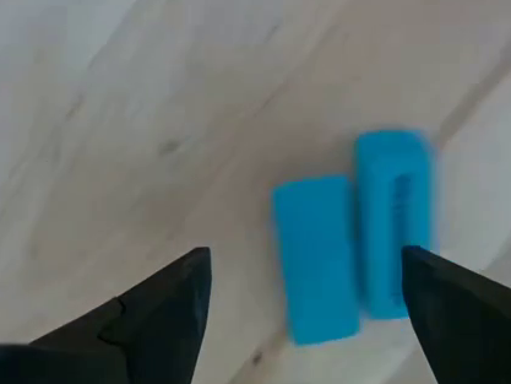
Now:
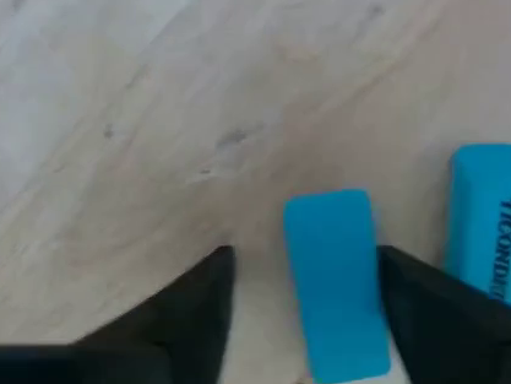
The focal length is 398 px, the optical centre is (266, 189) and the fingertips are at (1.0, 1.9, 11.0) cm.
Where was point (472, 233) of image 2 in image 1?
[373, 208]
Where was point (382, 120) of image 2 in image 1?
[294, 119]
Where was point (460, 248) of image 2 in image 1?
[365, 220]
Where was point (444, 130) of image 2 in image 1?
[345, 120]
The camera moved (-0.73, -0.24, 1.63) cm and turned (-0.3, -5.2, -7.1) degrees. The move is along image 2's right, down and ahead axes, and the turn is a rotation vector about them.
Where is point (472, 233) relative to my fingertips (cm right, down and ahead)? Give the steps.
In image 1: (373, 208)
Lens distortion: small
Without the rotation = (373, 208) rotated by (0.3, 5.2, 7.1) degrees = (410, 222)
Disparity in x = 410 - 472 = -62 px
Pixels from centre = 410 - 266 = 144 px
Depth = (focal length × move right - pixels from centre × move ahead) / disparity = (398 × (-0.73) - 144 × 1.63) / (-62) = (-290.54 - 234.72) / (-62) = -525.26 / (-62) = 8.5 cm
Right of the camera = (x - centre x) × depth / focal length = (472 - 266) × 8.5 / 398 = 4.4 cm
Down from the camera = (y - centre y) × depth / focal length = (233 - 189) × 8.5 / 398 = 0.9 cm
Offset = (right, down, depth) - fingertips = (4.4, 0.9, 8.5) - (1.0, 1.9, 11.0) = (3.4, -1.0, -2.5) cm
If I closed now, would that point be between the fingertips? maybe
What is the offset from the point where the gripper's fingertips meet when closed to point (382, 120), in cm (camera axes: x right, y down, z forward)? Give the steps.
In image 1: (294, 119)
Lens distortion: small
Without the rotation = (294, 119) rotated by (0.3, 5.2, 7.1) degrees = (339, 122)
Disparity in x = 339 - 382 = -43 px
Pixels from centre = 339 - 266 = 73 px
Depth = (focal length × move right - pixels from centre × move ahead) / disparity = (398 × (-0.73) - 73 × 1.63) / (-43) = (-290.54 - 118.99) / (-43) = -409.53 / (-43) = 9.5 cm
Right of the camera = (x - centre x) × depth / focal length = (382 - 266) × 9.5 / 398 = 2.8 cm
Down from the camera = (y - centre y) × depth / focal length = (120 - 189) × 9.5 / 398 = -1.6 cm
Offset = (right, down, depth) - fingertips = (2.8, -1.6, 9.5) - (1.0, 1.9, 11.0) = (1.8, -3.5, -1.5) cm
If I closed now, would that point be between the fingertips? no
